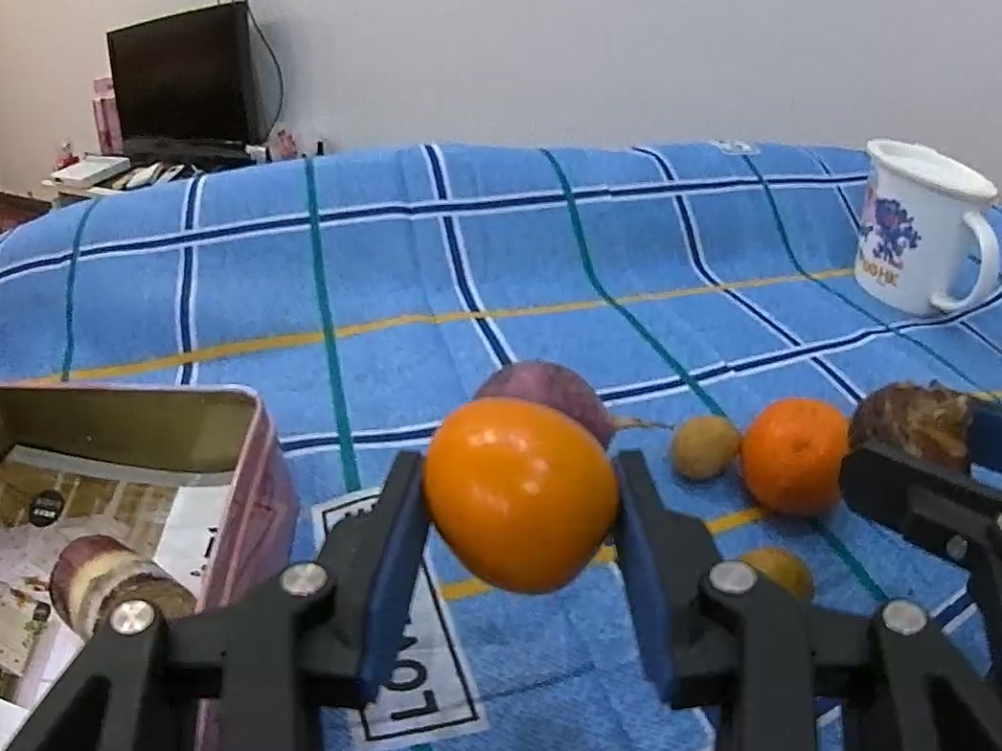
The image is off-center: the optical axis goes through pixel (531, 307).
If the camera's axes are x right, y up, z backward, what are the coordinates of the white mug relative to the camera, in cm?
(25.0, 7.2, -29.2)
